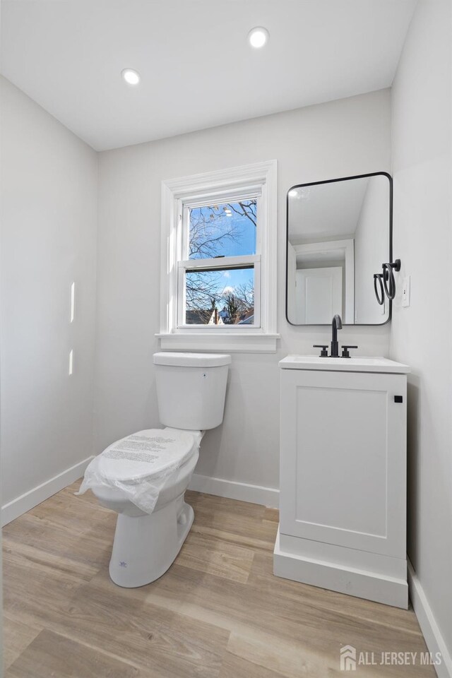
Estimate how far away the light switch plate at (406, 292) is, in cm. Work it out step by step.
Opposite edges: (406, 275), (405, 308)
Actual span ≈ 14.0 cm
Apparent span = √((406 − 405)² + (308 − 275)²) = 33 px
Focal length ≈ 310 px
Depth = focal length × actual span ÷ apparent span = 310 × 14.0 ÷ 33 = 131.5 cm
